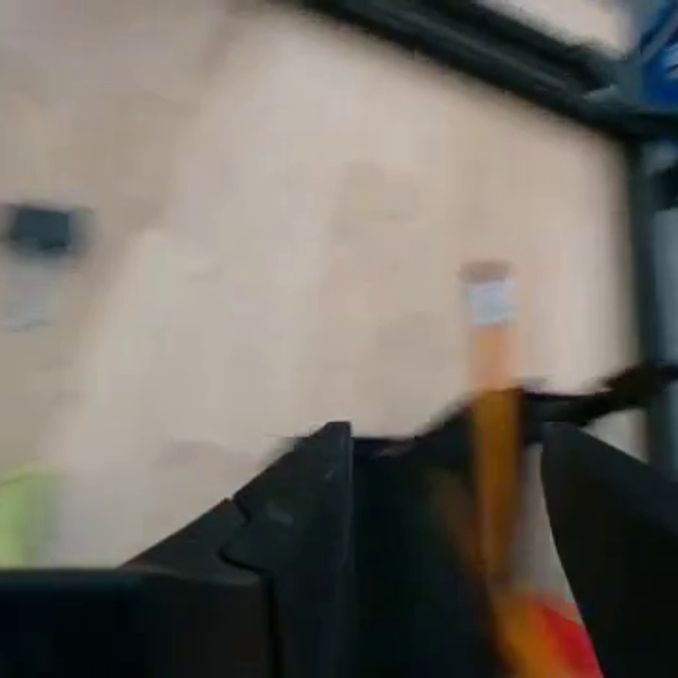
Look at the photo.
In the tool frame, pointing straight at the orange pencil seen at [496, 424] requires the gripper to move down.
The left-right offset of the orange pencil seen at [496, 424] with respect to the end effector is 0.028 meters right.
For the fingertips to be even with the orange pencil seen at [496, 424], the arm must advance 0.100 meters.
